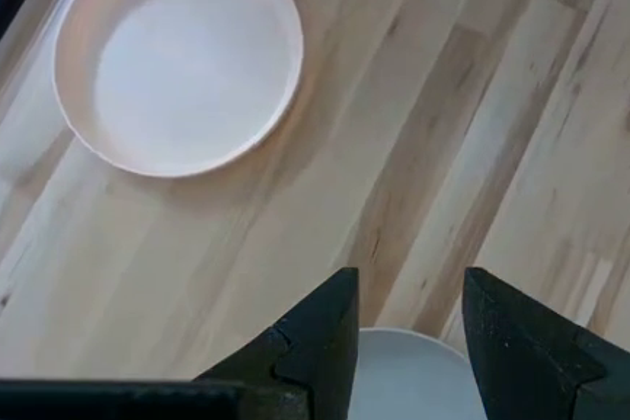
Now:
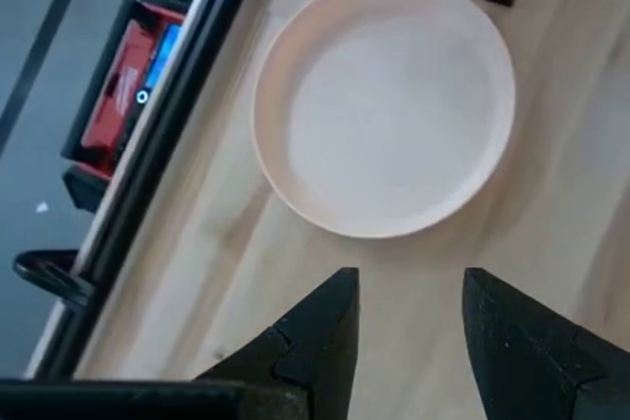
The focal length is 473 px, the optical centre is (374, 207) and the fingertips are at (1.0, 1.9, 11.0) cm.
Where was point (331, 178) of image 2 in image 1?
[134, 123]
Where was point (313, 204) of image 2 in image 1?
[114, 146]
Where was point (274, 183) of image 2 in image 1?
[73, 127]
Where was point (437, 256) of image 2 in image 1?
[231, 194]
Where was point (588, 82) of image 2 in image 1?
[371, 48]
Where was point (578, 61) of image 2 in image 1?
[364, 31]
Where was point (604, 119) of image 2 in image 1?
[383, 81]
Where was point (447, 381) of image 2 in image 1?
[234, 311]
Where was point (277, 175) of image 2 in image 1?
[77, 119]
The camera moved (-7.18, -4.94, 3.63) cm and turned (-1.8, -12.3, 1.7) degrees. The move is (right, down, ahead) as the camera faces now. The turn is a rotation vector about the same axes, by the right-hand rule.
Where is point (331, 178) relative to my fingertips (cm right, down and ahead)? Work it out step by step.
Same point in image 1: (134, 123)
Lens distortion: small
With the camera's turn undone = (134, 123) rotated by (1.8, 12.3, -1.7) degrees = (247, 120)
Parallax in x = 247 - 331 = -84 px
Pixels from centre = 247 - 374 = -127 px
Depth = (focal length · move right - pixels from centre · move ahead) / parallax = (473 · (-7.18) - (-127) · 3.63) / (-84) = (-3396.14 - (-461.01)) / (-84) = -2935.13 / (-84) = 34.9 cm
Right of the camera = (x - centre x) · depth / focal length = (331 - 374) · 34.9 / 473 = -3.2 cm
Down from the camera = (y - centre y) · depth / focal length = (178 - 207) · 34.9 / 473 = -2.1 cm
From the fingertips = (right, down, depth) - fingertips = (-3.2, -2.1, 34.9) - (1.0, 1.9, 11.0) = (-4.2, -4.0, 23.9) cm
Between the fingers? no
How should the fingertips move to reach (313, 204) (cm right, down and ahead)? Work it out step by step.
Same point in image 1: (114, 146)
Lens distortion: small
With the camera's turn undone = (114, 146) rotated by (1.8, 12.3, -1.7) degrees = (231, 142)
Parallax in x = 231 - 313 = -82 px
Pixels from centre = 231 - 374 = -143 px
Depth = (focal length · move right - pixels from centre · move ahead) / parallax = (473 · (-7.18) - (-143) · 3.63) / (-82) = (-3396.14 - (-519.09)) / (-82) = -2877.05 / (-82) = 35.1 cm
Right of the camera = (x - centre x) · depth / focal length = (313 - 374) · 35.1 / 473 = -4.5 cm
Down from the camera = (y - centre y) · depth / focal length = (204 - 207) · 35.1 / 473 = -0.2 cm
From the fingertips = (right, down, depth) - fingertips = (-4.5, -0.2, 35.1) - (1.0, 1.9, 11.0) = (-5.5, -2.1, 24.1) cm
Between the fingers? no
